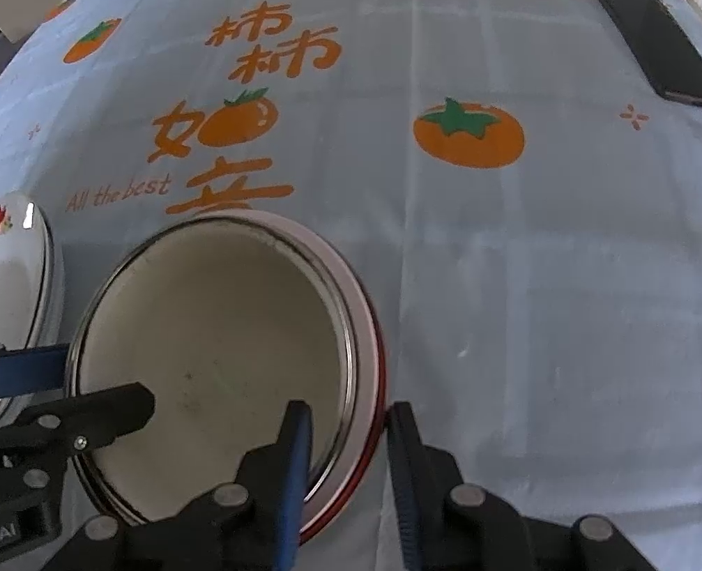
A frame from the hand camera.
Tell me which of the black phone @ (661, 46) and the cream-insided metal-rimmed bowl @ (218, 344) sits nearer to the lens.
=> The cream-insided metal-rimmed bowl.
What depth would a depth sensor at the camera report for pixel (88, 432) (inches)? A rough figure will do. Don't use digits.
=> Four inches.
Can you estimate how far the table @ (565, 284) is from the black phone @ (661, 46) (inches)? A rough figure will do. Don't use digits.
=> Ten inches.
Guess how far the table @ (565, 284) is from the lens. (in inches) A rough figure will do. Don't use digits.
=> Seven inches.
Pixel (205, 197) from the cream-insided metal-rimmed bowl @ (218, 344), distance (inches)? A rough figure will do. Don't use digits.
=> Five inches.
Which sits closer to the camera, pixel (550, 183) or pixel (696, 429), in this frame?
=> Pixel (696, 429).
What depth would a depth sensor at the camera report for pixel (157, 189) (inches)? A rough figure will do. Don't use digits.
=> Ten inches.
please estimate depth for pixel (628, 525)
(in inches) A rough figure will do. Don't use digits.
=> Five inches.
